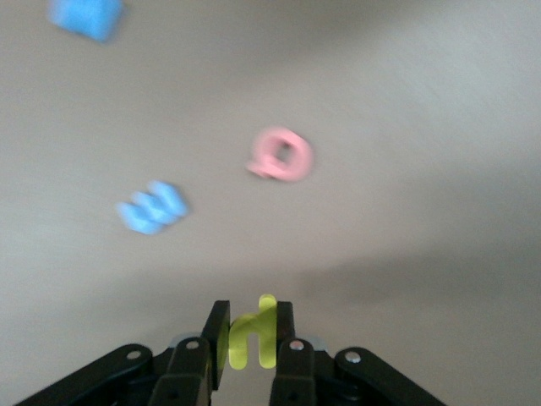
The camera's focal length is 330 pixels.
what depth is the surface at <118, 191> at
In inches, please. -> Roughly 9.1in.
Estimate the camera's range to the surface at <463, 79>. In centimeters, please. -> Roughly 21.9cm.
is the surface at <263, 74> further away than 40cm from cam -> No.
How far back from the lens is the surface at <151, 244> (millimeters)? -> Roughly 231mm.
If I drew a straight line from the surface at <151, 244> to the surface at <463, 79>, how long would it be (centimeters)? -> Roughly 24.2cm.
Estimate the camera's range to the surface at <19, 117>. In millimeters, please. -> Roughly 233mm.
